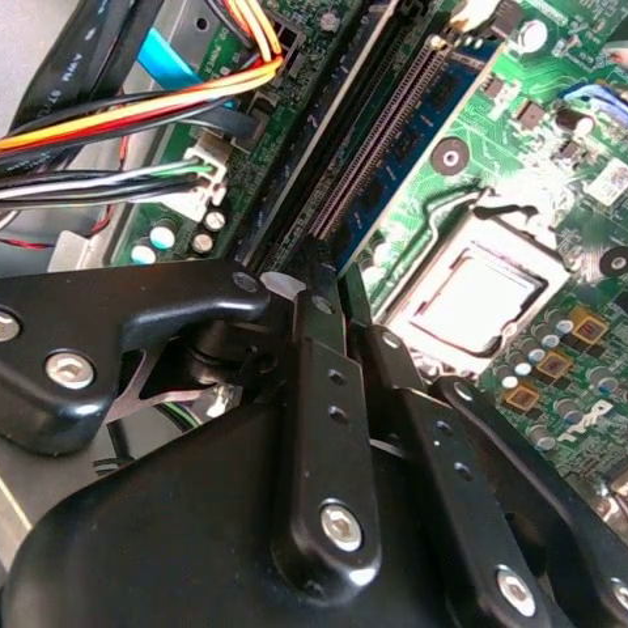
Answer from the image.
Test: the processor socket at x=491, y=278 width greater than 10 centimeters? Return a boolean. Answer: False
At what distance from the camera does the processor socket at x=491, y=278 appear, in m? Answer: 0.179 meters.
